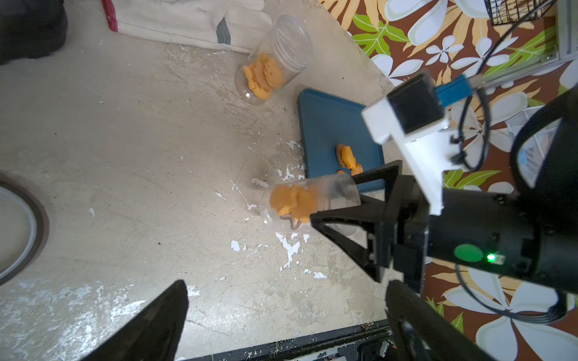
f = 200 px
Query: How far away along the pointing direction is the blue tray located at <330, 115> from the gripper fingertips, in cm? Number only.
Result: 41.8
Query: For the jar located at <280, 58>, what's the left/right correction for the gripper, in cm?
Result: left: 0.9
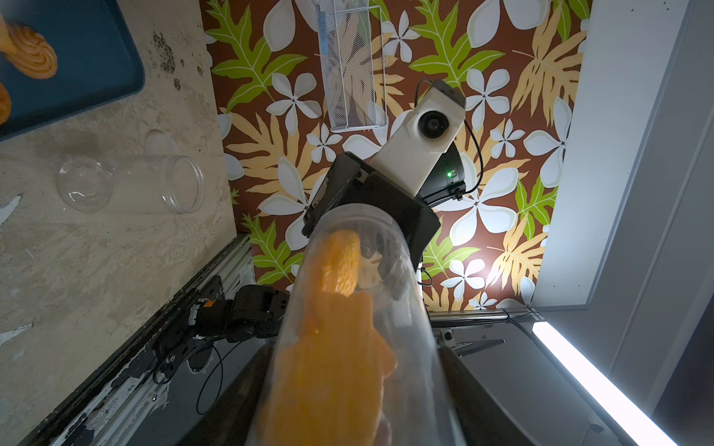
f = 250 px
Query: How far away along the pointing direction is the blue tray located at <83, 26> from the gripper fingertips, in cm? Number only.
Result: 28.7
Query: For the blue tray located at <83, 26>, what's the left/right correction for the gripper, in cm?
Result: left: 31.2
